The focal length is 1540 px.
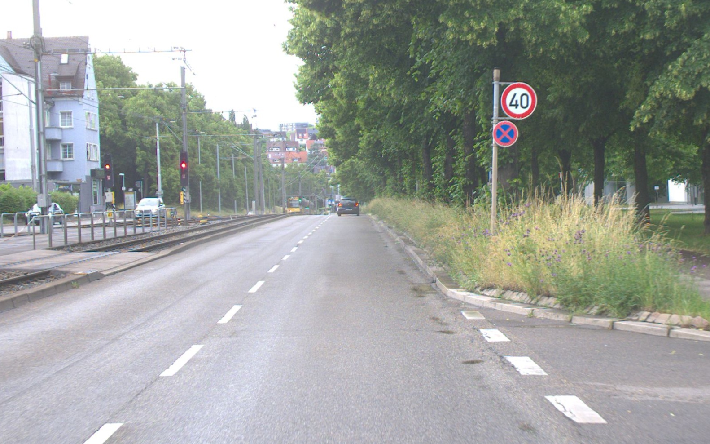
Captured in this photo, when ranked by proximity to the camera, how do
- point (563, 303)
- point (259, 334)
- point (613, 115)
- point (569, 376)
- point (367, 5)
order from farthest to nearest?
point (613, 115) → point (367, 5) → point (563, 303) → point (259, 334) → point (569, 376)

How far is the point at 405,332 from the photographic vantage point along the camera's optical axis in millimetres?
18125

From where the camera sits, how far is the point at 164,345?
16236 millimetres

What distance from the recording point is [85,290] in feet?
84.4

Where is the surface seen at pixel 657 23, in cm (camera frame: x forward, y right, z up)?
(2968, 584, 381)

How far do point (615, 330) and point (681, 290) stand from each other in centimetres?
110

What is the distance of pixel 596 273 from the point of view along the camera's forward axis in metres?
19.3

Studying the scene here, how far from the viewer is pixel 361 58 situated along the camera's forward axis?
42.3m

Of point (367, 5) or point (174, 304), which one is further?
point (367, 5)

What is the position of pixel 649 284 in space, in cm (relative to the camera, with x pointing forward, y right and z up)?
(1824, 350, -73)

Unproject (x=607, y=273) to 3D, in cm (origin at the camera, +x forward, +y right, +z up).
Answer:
(1874, 308, -62)

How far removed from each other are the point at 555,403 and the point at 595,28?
1812 cm

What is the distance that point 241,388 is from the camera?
1259cm

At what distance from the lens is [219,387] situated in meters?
12.6

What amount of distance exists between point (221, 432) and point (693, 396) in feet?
13.3

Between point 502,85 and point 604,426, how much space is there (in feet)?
66.8

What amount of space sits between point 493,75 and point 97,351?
54.0ft

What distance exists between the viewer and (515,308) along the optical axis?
20.7 metres

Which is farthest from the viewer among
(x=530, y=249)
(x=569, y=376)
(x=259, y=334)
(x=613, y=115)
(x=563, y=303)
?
(x=613, y=115)

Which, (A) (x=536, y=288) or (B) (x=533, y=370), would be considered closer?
(B) (x=533, y=370)

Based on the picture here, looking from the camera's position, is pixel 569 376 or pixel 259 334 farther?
pixel 259 334

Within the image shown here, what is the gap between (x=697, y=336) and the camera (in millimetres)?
16653

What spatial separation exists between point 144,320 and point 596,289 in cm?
575
